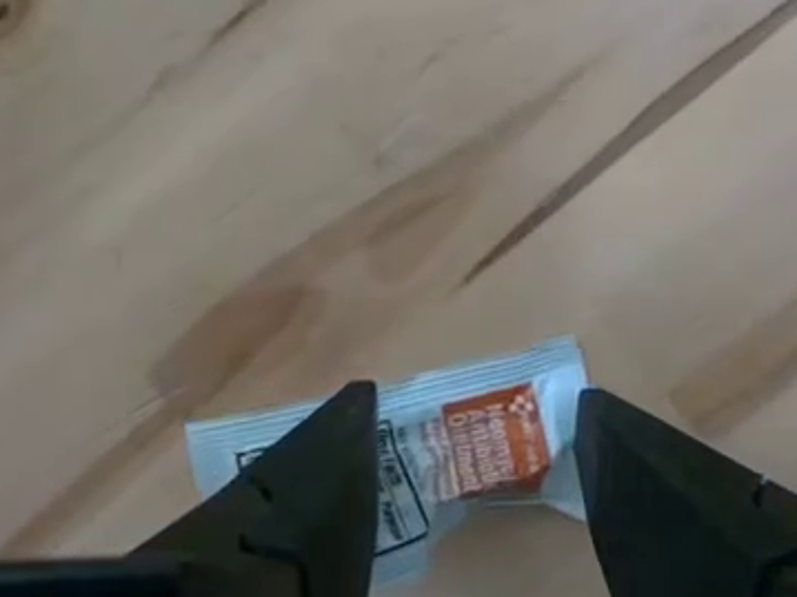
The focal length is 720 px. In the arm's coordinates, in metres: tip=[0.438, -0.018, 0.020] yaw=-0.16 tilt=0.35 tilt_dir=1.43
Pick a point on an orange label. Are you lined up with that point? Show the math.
Orange label: at (491, 422)
Where the gripper would land: (486, 415)
Gap right in the picture ~ 0.000 m
Gap up in the picture ~ -0.002 m
Picture right, in the arm's axes = (cos(yaw), sin(yaw)) = (cos(-0.16), sin(-0.16)) = (0.987, -0.159)
Picture up, in the arm's axes = (-sin(yaw), cos(yaw)) = (0.159, 0.987)
Move = gap right * picture right + gap up * picture up = 0.000 * (0.987, -0.159) + (-0.002) * (0.159, 0.987) = (0.000, -0.002) m
New position = tip + move = (0.438, -0.018) + (0.000, -0.002) = (0.438, -0.020) m
Distance to move = sqrt(0.000**2 + (-0.002)**2) = 0.002 m
Lined up (within 0.02 m)? 0.002 < 0.02, so yes
